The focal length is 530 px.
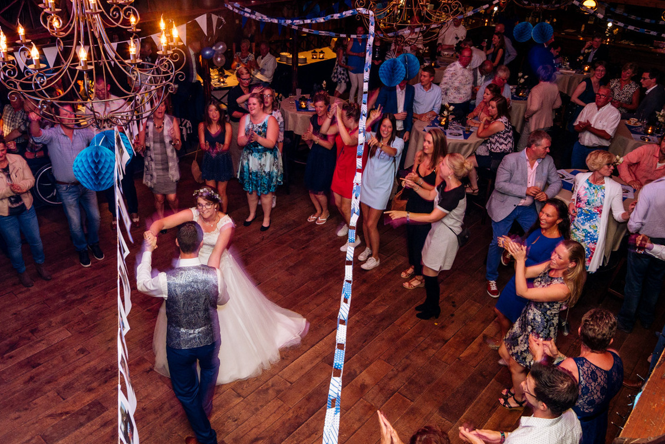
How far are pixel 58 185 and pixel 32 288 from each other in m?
1.01

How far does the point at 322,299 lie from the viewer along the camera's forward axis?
478cm

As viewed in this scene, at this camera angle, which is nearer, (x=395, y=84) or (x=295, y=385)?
(x=295, y=385)

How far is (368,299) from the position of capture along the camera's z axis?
4870mm

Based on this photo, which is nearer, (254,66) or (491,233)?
(491,233)

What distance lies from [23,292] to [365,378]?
3.20 meters

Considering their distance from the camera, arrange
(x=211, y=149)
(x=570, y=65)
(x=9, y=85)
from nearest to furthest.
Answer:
(x=9, y=85) → (x=211, y=149) → (x=570, y=65)

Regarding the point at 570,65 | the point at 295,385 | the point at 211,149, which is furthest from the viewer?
the point at 570,65

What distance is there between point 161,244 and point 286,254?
1.37m

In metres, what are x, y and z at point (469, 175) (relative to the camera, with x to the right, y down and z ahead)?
(1.33, -0.45, 5.59)

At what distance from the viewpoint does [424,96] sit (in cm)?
663

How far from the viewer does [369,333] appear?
4.44 m

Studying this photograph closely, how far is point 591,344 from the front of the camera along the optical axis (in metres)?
2.77

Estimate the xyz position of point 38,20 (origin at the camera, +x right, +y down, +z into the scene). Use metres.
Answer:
(-3.73, -2.56, 6.33)

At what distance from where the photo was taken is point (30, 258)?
5087 millimetres

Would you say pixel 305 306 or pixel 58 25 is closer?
pixel 58 25

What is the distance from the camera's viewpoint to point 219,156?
5.51 meters

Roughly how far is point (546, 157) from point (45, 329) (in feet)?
14.4

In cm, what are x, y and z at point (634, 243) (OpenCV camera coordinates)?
(217, 17, 426)

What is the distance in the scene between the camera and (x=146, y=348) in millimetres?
4024

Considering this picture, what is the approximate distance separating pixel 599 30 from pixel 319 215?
29.1 ft

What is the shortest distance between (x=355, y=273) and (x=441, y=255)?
44.3 inches

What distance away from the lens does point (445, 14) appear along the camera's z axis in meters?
5.21
